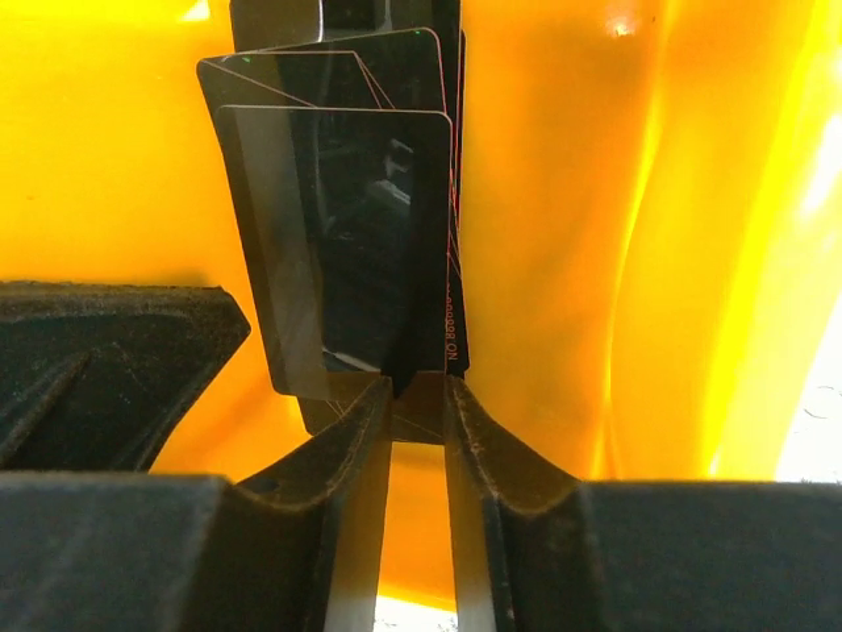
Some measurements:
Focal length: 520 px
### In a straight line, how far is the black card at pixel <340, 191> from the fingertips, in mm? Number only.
60

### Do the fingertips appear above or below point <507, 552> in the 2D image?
above

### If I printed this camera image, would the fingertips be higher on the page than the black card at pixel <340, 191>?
no

